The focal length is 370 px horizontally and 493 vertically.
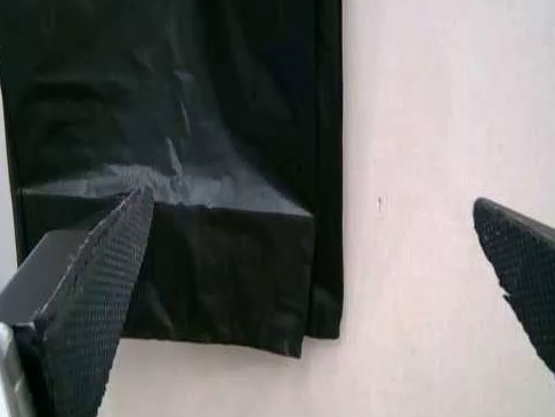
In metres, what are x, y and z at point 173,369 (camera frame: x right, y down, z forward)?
(-0.150, 0.172, 0.523)

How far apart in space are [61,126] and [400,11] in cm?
35.2

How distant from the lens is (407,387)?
0.442m

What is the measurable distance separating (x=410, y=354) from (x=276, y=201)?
20.6cm

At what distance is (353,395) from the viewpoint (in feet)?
1.517

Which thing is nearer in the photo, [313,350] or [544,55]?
[544,55]

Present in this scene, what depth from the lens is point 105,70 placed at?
1.186 feet

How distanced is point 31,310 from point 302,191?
33.3 cm

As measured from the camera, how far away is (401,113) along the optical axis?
0.375 m

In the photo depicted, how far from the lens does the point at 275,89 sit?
35.5cm

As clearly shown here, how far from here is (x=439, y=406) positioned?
0.438 m

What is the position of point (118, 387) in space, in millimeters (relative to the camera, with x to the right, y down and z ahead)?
(-242, 204, 551)

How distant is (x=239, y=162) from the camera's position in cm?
39.0

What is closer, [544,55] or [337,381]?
[544,55]

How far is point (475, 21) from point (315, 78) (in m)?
0.153

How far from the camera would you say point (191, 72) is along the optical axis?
367 mm

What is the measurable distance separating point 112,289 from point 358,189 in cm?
34.4

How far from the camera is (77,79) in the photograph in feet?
1.183

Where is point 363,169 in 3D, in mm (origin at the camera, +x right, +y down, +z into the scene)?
(91, -31, 397)

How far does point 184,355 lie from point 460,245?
0.366m
